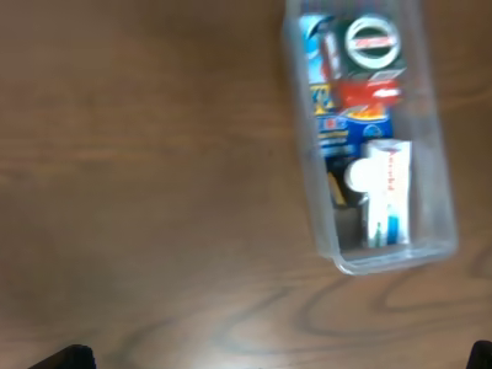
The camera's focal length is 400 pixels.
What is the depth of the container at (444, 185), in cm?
43.4
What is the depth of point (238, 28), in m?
0.49
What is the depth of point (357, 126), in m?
0.47
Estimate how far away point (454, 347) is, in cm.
50.0
